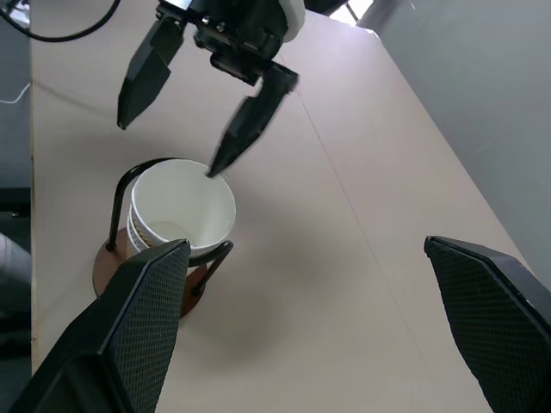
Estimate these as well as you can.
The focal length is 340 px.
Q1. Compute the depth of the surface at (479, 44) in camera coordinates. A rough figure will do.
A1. It's 33 in away.

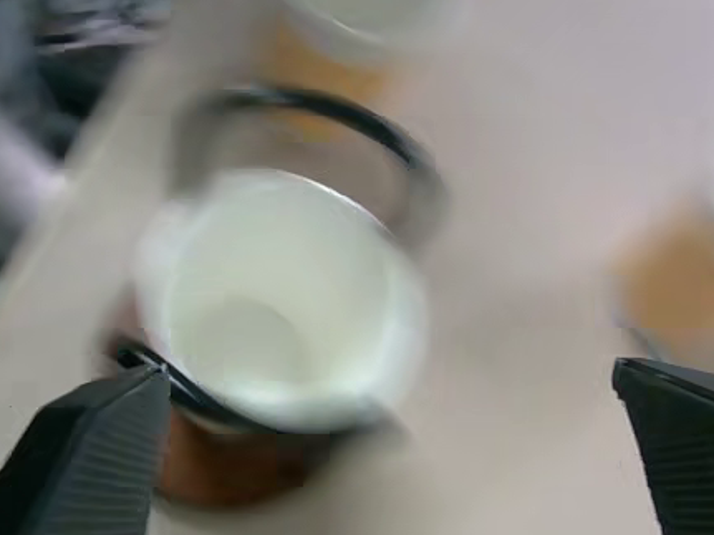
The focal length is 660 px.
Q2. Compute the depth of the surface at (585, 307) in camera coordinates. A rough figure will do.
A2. It's 13 in away.

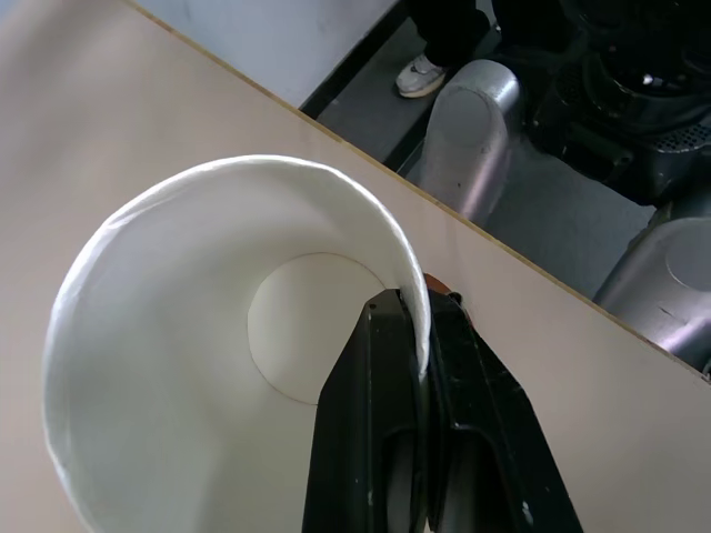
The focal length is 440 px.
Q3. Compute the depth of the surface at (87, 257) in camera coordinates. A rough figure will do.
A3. It's 3 in away.

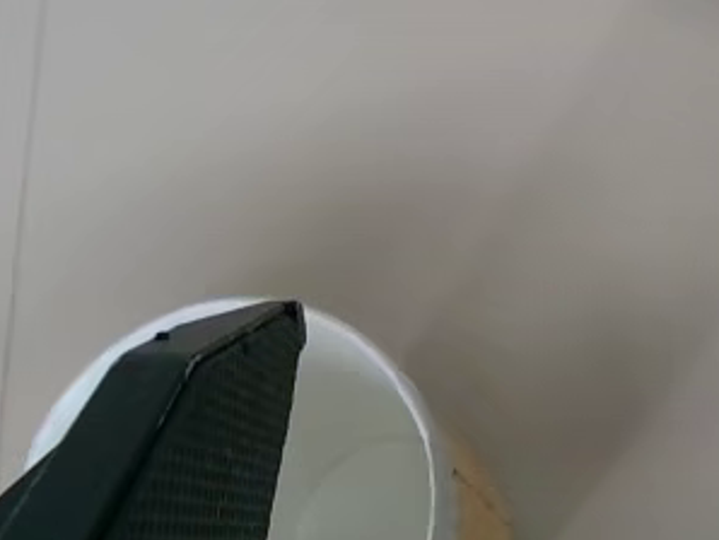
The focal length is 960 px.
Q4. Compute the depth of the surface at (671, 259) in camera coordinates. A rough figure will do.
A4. It's 9 in away.

